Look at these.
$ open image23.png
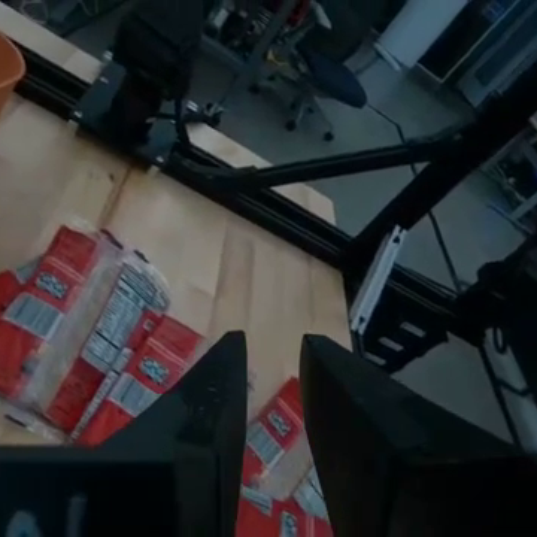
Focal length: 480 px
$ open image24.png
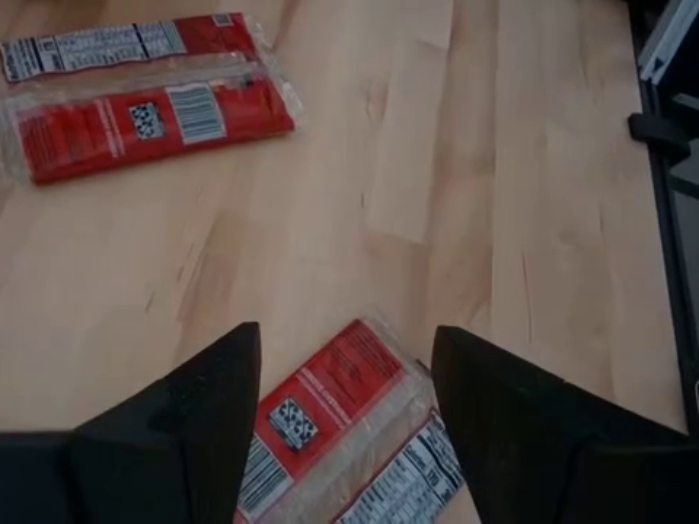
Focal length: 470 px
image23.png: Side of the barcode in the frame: left.
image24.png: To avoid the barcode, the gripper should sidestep right.
